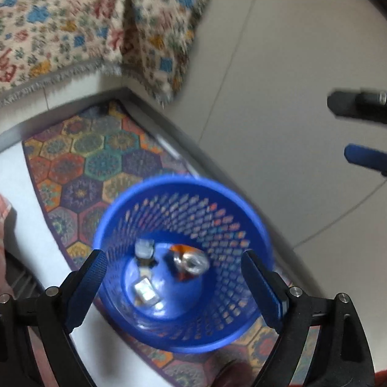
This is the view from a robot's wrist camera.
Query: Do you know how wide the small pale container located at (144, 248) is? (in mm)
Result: 44
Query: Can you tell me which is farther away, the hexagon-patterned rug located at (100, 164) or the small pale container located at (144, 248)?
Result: hexagon-patterned rug
